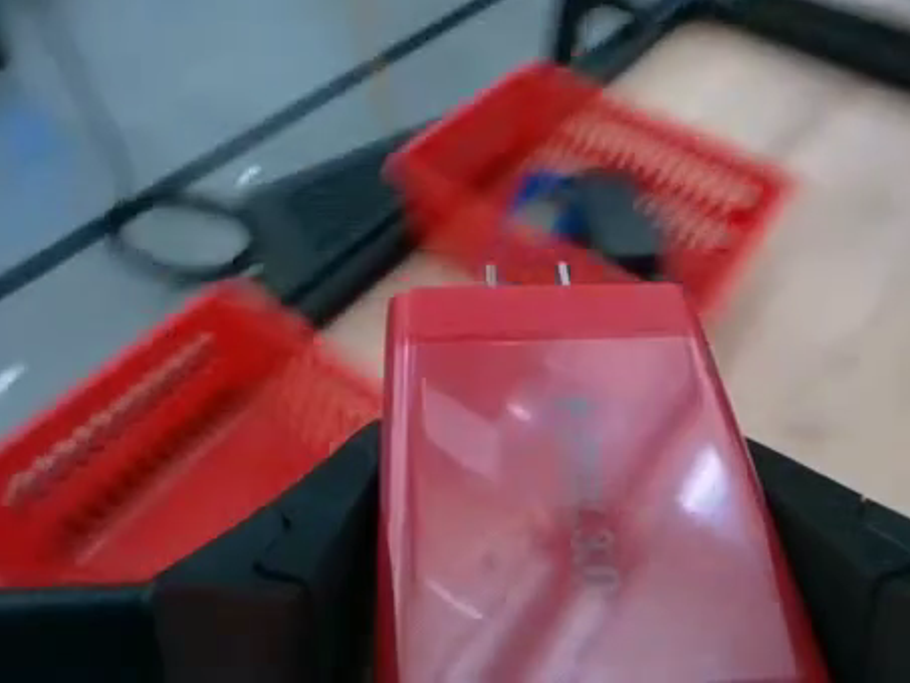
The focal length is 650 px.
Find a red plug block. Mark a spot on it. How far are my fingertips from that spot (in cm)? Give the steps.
Where the fingertips would meet: pixel (539, 442), depth ~ 11.0 cm
Red plug block: pixel (575, 485), depth ~ 8.0 cm
Ahead = object depth - fingertip depth = 8.0 - 11.0 = -3.0 cm
Right of the fingertips ~ 0.2 cm
Down from the fingertips ~ 0.0 cm
Total distance = sqrt(ahead**2 + right**2 + down**2) = sqrt((-3.0)**2 + 0.2**2 + 0.0**2) = 3.0 cm
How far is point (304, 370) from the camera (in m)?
0.259
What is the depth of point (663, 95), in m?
0.442
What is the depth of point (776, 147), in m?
0.409
